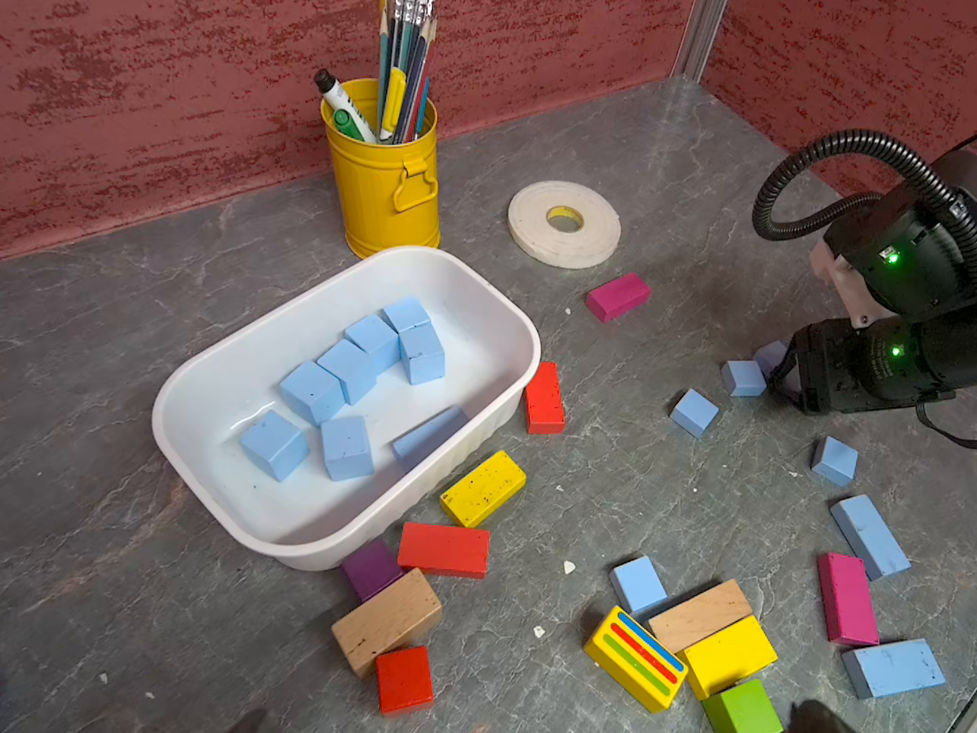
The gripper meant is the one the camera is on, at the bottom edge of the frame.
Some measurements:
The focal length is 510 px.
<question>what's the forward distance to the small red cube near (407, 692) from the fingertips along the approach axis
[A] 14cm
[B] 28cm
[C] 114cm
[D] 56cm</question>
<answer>[A] 14cm</answer>
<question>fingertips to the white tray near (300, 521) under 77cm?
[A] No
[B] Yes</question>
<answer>[B] Yes</answer>
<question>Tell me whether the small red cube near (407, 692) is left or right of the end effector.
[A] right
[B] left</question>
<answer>[B] left</answer>
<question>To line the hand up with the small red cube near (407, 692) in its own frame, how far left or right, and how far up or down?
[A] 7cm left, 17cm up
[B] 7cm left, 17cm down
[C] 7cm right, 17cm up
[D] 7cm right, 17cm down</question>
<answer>[B] 7cm left, 17cm down</answer>
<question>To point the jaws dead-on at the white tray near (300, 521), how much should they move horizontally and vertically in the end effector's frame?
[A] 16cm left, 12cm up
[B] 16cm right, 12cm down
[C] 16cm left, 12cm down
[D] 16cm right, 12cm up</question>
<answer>[C] 16cm left, 12cm down</answer>
